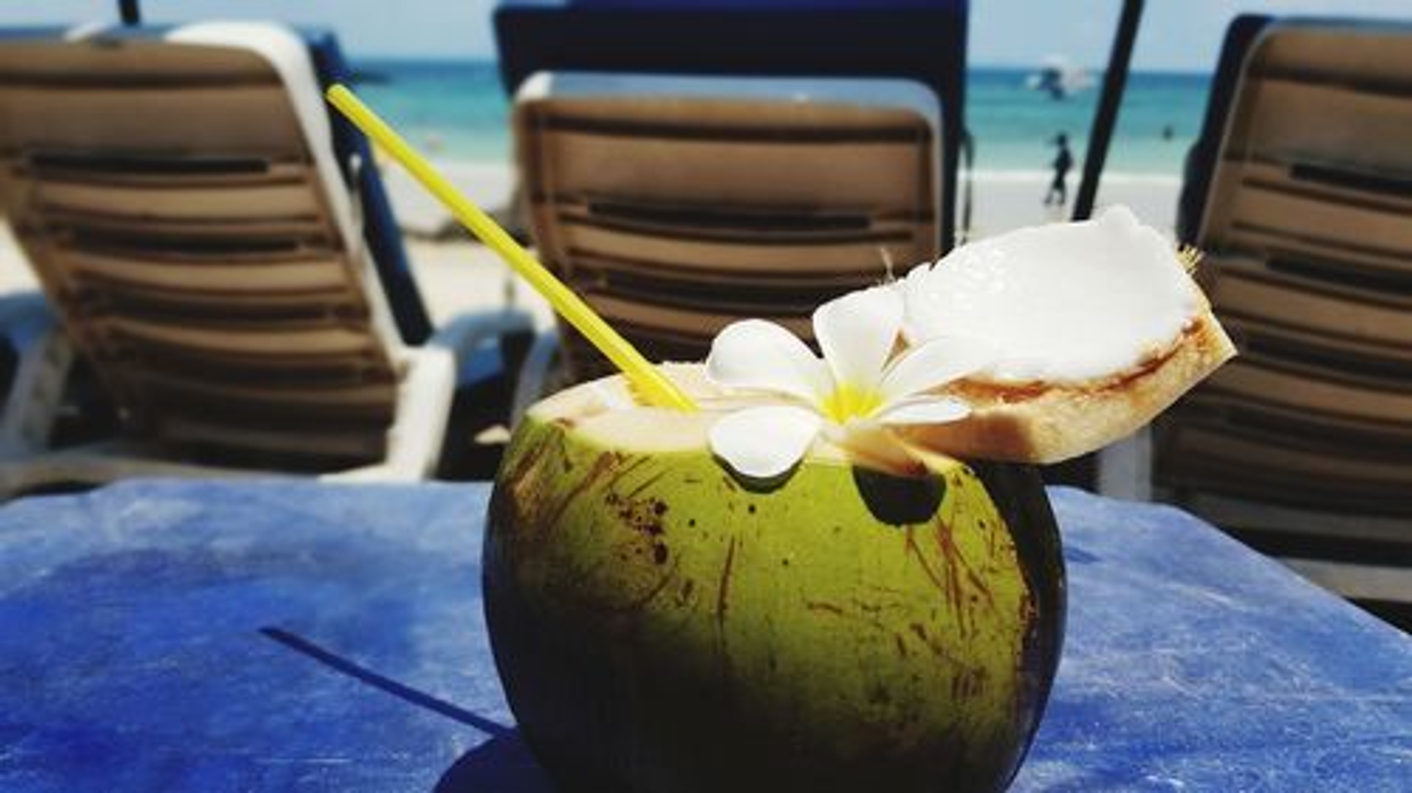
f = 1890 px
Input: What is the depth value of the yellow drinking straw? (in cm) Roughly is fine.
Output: That's 50 centimeters.
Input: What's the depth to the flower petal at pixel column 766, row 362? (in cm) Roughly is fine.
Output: Maybe 49 centimeters.
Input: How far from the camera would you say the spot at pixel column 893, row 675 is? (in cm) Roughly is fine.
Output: Approximately 46 centimeters.
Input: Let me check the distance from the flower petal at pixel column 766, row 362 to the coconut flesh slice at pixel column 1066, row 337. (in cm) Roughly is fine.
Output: It comes to 8 centimeters.
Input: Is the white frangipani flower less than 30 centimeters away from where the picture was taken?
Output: Nope
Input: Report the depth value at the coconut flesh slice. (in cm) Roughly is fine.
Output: The depth is 48 centimeters.
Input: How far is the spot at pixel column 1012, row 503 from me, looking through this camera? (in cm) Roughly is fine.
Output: That's 49 centimeters.
